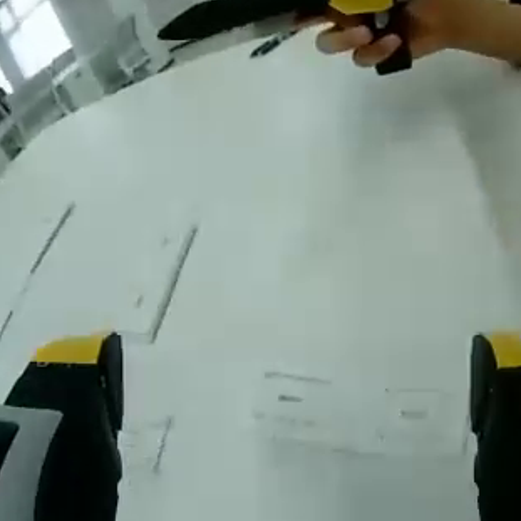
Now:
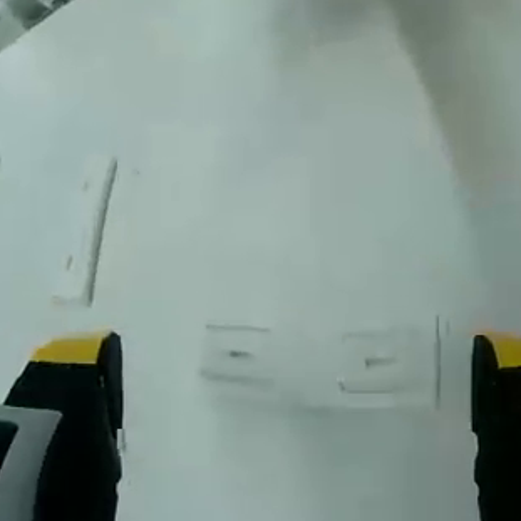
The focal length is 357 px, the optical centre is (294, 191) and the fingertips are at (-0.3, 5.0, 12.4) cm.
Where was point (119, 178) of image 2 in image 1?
[198, 239]
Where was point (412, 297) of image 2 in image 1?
[450, 359]
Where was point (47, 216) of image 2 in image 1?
[121, 260]
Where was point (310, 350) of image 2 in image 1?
[355, 400]
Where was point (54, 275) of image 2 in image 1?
[121, 310]
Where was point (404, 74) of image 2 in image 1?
[461, 168]
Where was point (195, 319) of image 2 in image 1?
[251, 364]
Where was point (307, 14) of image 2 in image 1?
[380, 114]
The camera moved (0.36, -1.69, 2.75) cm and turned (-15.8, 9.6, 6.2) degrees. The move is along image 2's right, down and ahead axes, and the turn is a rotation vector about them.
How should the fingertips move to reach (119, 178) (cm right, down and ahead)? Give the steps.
In image 1: (198, 239)
Lens distortion: too large to triangulate
Depth by eye: about 23.7 cm
Right of the camera: about -12.7 cm
Down from the camera: about -1.0 cm
From the fingertips = (right, down, depth) - fingertips = (-12.7, -1.0, 23.7) - (-0.3, 5.0, 12.4) = (-12.4, -6.0, 11.3) cm
Would closing now pinch that exact spot? no
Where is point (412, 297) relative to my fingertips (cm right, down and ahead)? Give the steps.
In image 1: (450, 359)
Lens distortion: too large to triangulate
Depth by eye: about 14.7 cm
Right of the camera: about 5.3 cm
Down from the camera: about 4.7 cm
From the fingertips = (right, down, depth) - fingertips = (5.3, 4.7, 14.7) - (-0.3, 5.0, 12.4) = (5.6, -0.3, 2.3) cm
Would closing now pinch that exact spot? no
